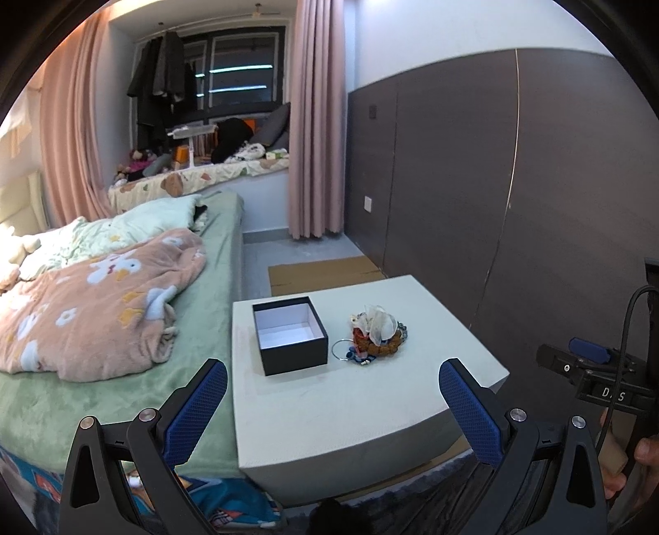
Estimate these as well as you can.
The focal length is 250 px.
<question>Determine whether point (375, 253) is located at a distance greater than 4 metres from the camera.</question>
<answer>No.</answer>
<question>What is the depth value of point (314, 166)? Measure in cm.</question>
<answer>Approximately 159.5 centimetres.</answer>
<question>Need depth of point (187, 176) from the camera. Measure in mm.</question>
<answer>Approximately 1467 millimetres.</answer>
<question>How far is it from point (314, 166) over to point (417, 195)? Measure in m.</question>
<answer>Approximately 0.843 metres.</answer>
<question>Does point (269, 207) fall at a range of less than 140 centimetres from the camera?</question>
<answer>No.</answer>
